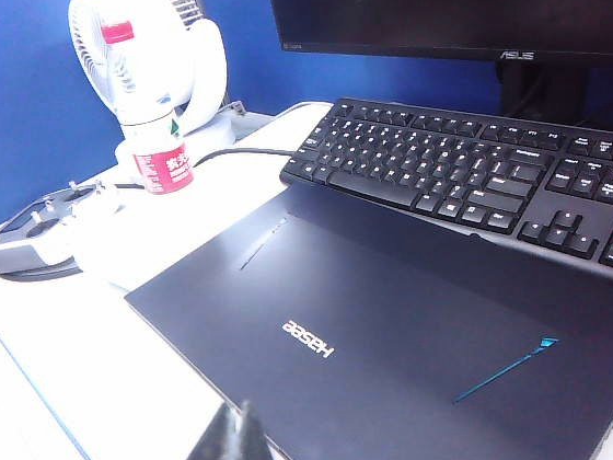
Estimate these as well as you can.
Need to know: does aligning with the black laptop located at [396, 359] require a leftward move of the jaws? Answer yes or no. No
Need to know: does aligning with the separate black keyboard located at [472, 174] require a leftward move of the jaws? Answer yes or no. No
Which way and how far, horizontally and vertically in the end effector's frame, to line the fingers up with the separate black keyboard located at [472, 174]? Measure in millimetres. right: 187; down: 139
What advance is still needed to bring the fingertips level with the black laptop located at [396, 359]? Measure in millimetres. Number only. 178
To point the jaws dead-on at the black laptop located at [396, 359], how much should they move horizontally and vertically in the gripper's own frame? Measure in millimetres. right: 83; down: 180
